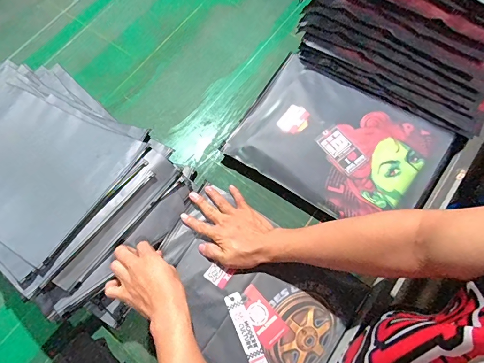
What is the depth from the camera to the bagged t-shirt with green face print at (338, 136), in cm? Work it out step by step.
Edges: (249, 108), (425, 198)
Real size across the line of sight ≈ 36.1 cm
Size in the image = √((425 − 249)² + (198 − 108)²) = 198 px
Focal length ≈ 340 px
Distance from the camera = focal length × real size / size in the image = 340 × 36.1 / 198 = 62.0 cm
